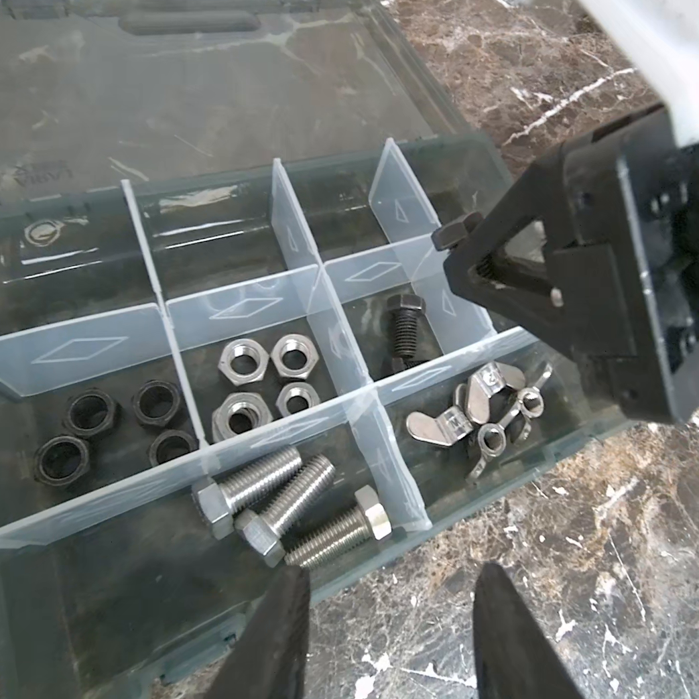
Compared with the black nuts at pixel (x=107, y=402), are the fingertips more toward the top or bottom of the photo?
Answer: The fingertips are nearer the bottom of the photo than the black nuts at pixel (x=107, y=402).
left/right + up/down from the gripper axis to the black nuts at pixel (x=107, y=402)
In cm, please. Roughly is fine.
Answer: Move the gripper 13 cm to the left and 3 cm down.
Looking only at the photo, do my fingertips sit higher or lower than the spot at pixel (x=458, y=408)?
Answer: In the photo, the fingertips appear lower than the spot at pixel (x=458, y=408).
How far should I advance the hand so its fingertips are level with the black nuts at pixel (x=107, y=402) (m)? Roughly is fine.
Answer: Close to 0.12 m.
